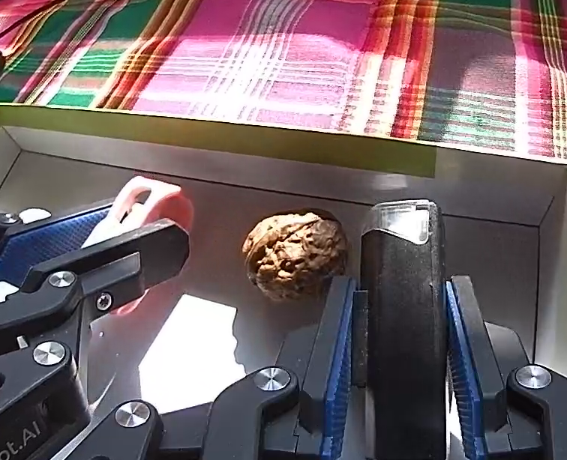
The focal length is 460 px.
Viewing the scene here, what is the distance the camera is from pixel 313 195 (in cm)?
15.2

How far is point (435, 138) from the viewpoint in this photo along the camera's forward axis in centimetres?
15.8

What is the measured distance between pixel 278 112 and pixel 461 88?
7.4 cm

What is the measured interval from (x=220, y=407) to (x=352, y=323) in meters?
0.042

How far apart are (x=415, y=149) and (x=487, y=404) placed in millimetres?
70

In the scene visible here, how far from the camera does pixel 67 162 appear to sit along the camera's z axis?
0.638 ft

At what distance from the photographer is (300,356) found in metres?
0.096

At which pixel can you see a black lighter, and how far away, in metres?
(403,324), 0.099 metres

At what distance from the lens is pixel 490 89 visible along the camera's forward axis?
163 mm

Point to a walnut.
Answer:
(296, 255)

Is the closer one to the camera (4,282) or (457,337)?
(457,337)

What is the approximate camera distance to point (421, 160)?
12.0 cm

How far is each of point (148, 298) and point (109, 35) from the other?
0.171 m

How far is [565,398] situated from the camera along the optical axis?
2.61 inches

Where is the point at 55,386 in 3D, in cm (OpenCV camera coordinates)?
(-4.6, 3.1, 7.8)

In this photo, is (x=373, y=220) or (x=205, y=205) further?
(x=205, y=205)

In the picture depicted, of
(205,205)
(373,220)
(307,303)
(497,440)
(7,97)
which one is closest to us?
(497,440)

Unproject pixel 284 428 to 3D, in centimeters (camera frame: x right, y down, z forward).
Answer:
(-0.1, 3.5, 7.7)

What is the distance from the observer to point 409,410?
0.312 feet
